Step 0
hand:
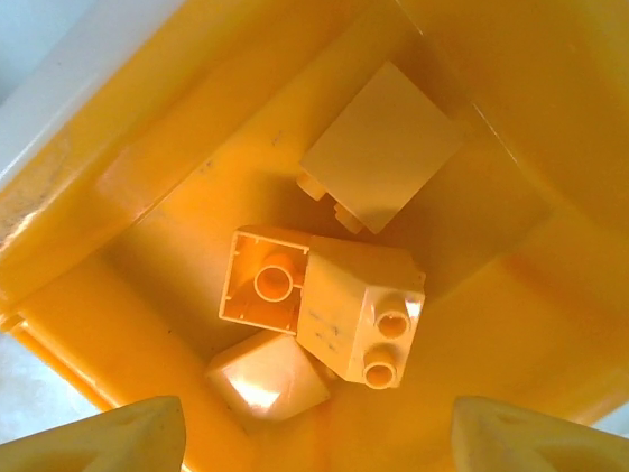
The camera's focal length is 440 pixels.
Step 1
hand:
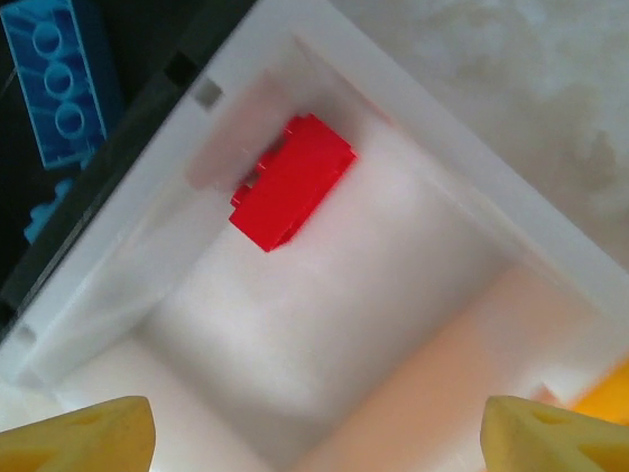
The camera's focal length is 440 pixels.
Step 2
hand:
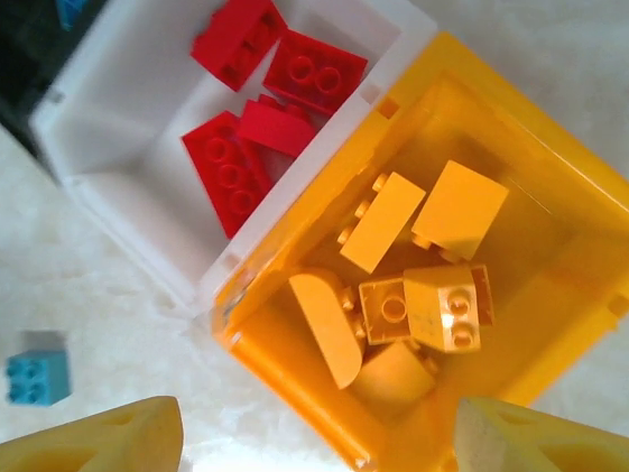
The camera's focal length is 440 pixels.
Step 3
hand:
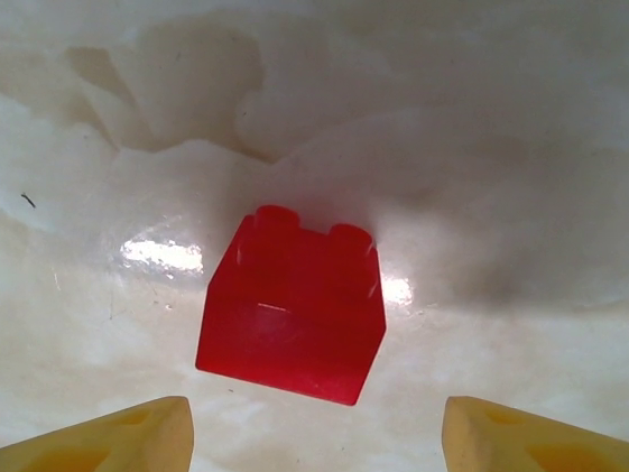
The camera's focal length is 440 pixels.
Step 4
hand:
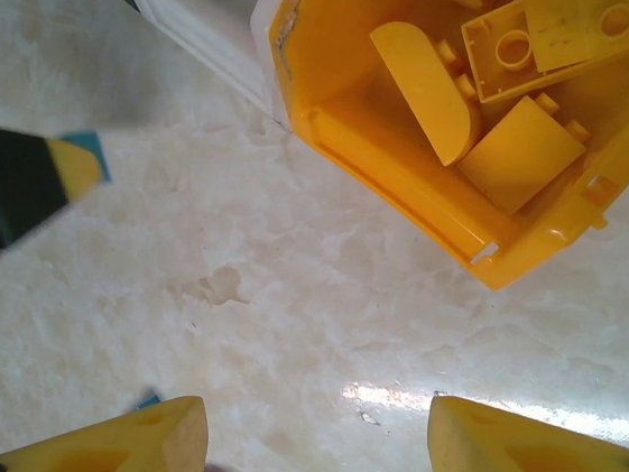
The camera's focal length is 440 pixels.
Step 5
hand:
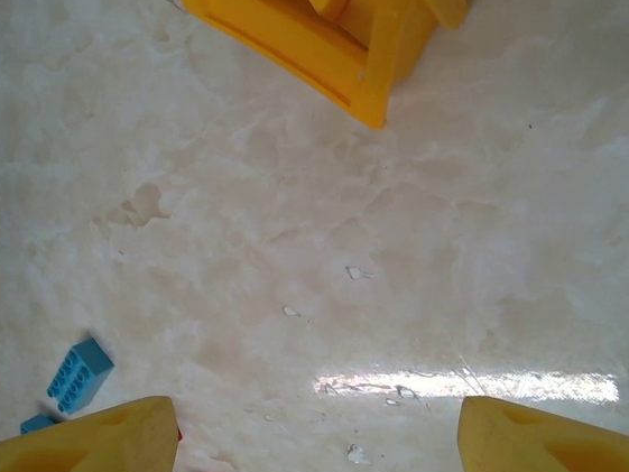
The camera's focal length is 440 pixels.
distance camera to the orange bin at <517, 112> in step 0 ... 0.139 meters.
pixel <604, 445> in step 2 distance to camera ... 0.068 meters.
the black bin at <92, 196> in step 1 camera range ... 0.121 meters.
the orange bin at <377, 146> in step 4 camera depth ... 0.184 meters.
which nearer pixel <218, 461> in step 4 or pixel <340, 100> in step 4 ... Pixel <340, 100> in step 4.
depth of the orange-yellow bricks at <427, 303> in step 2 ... 0.200 meters.
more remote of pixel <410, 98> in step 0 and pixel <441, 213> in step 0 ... Pixel <441, 213> in step 0.
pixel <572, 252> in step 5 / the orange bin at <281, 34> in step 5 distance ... 0.159 meters.
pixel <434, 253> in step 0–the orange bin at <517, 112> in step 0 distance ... 0.056 meters.
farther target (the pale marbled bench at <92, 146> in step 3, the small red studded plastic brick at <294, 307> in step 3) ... The pale marbled bench.
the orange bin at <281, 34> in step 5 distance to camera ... 0.191 meters.
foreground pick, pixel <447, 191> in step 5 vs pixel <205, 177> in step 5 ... Pixel <447, 191> in step 5.
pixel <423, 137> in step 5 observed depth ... 0.214 meters.
